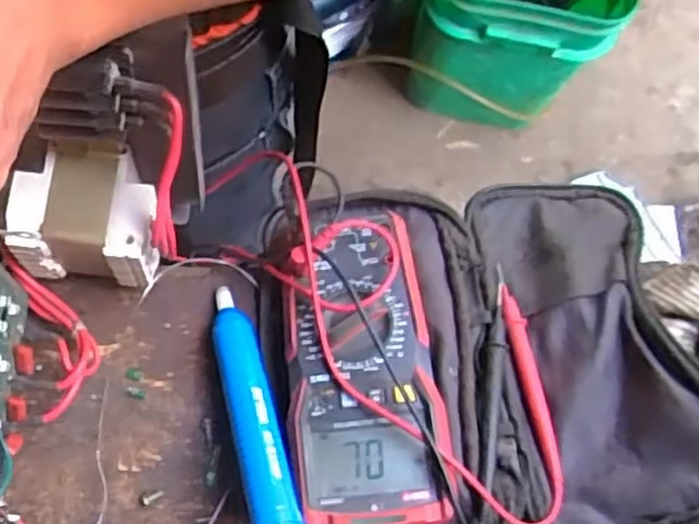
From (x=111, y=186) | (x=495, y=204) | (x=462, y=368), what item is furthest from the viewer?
(x=495, y=204)

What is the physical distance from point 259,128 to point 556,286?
217 millimetres

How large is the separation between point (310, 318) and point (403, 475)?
0.10 m

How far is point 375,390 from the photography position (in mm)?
408

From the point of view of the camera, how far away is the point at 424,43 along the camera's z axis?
145.7cm

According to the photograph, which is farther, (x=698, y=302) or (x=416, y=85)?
(x=416, y=85)

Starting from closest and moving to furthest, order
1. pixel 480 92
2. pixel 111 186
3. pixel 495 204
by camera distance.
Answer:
pixel 111 186, pixel 495 204, pixel 480 92

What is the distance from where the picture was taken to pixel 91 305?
448 millimetres

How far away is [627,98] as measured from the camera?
160.3 centimetres

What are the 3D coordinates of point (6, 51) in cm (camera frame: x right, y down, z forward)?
(-9.9, -5.9, 20.7)

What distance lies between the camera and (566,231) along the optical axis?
49.8cm

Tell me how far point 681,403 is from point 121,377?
0.31 metres

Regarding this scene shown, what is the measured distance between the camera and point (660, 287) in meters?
0.47

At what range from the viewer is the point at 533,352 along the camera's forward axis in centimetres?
46.3

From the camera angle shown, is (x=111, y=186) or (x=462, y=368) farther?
(x=462, y=368)

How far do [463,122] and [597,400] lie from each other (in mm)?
1174

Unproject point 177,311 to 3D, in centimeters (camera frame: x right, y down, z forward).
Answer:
(-11.1, 3.3, 45.6)

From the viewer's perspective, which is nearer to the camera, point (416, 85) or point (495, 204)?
point (495, 204)

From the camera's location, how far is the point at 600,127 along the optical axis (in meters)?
1.57

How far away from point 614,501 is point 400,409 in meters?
0.12

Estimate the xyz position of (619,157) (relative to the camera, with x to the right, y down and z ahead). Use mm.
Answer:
(492, -182, 1513)

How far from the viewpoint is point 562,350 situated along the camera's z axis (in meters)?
0.46

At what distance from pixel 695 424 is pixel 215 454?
261 millimetres
